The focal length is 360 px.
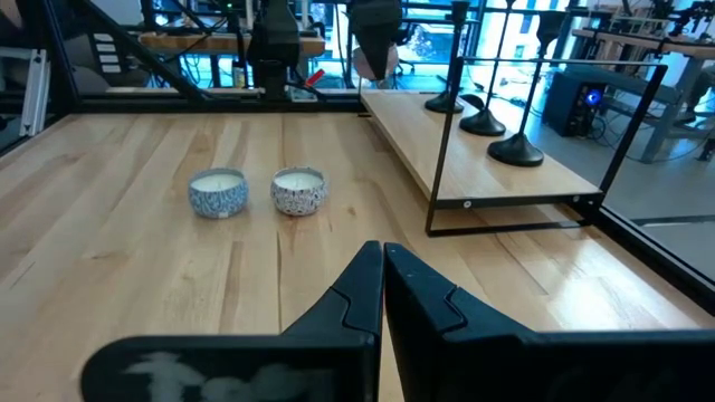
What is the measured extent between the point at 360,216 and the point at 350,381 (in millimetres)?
379

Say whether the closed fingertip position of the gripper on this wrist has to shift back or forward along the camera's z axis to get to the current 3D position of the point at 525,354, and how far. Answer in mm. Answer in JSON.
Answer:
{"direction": "back", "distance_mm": 74}

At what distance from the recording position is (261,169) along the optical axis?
502mm

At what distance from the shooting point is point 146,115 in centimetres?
67.0

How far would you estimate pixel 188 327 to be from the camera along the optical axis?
0.875 ft

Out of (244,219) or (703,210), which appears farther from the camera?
(703,210)

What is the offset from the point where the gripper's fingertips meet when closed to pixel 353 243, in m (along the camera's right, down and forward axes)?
(-0.013, 0.024, 0.257)

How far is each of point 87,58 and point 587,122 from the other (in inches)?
138.26

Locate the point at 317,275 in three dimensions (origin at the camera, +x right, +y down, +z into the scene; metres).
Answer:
(-0.034, 0.065, 0.324)

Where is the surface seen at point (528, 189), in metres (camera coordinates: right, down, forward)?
(0.188, -0.014, 0.393)

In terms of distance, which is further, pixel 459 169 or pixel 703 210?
pixel 703 210

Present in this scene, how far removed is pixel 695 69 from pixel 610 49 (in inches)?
24.47

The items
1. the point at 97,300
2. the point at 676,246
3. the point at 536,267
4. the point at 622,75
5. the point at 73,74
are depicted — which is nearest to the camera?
the point at 97,300

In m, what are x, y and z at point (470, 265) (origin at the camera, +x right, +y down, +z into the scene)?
(0.110, 0.061, 0.348)

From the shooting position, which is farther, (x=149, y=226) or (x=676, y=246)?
(x=676, y=246)

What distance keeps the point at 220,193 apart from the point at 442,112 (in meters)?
0.408

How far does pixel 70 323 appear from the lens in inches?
10.35

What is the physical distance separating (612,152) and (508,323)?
3536 millimetres

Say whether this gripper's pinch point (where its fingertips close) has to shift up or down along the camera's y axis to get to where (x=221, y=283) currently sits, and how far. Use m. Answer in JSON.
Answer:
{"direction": "down", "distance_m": 0.051}

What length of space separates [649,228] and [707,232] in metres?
0.326

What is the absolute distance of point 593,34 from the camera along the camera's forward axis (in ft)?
10.455

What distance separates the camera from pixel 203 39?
1550 millimetres

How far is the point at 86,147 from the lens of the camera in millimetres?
531

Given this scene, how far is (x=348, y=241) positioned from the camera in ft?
1.213

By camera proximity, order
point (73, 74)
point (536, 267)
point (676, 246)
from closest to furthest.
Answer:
point (536, 267)
point (73, 74)
point (676, 246)

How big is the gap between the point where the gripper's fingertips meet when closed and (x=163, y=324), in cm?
23.2

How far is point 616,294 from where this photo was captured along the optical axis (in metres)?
0.324
